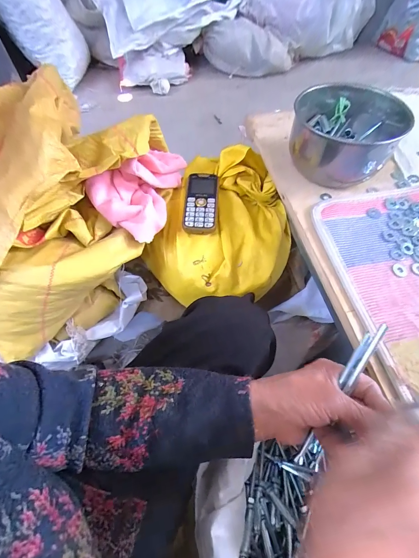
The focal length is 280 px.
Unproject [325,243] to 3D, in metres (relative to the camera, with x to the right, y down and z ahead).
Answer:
(0.159, -0.049, 0.379)

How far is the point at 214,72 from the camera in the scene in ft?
5.53

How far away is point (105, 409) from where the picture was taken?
0.28 meters

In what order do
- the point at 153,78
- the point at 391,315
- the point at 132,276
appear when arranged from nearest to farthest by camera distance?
the point at 391,315
the point at 132,276
the point at 153,78

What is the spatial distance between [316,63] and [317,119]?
7.379 ft

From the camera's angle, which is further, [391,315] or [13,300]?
[13,300]

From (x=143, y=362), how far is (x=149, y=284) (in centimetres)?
23.7

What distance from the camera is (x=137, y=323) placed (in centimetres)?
70.8

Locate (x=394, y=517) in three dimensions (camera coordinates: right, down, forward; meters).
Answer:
(0.110, 0.142, 0.165)

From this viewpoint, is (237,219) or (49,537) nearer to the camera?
(49,537)

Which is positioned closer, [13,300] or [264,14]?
[13,300]

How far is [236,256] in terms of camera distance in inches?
18.71

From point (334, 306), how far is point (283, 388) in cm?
14.6

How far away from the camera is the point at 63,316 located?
0.48 meters

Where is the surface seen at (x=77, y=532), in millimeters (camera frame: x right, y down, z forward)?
(-110, 210, 230)

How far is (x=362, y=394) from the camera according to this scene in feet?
0.87

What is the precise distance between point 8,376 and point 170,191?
1.233 feet

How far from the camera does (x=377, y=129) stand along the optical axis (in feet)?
1.50

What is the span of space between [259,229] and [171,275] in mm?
180

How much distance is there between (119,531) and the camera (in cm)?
29.8

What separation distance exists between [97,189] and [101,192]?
0.01 meters

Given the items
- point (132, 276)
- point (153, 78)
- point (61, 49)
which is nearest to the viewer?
point (132, 276)

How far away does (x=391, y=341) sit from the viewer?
1.022 ft
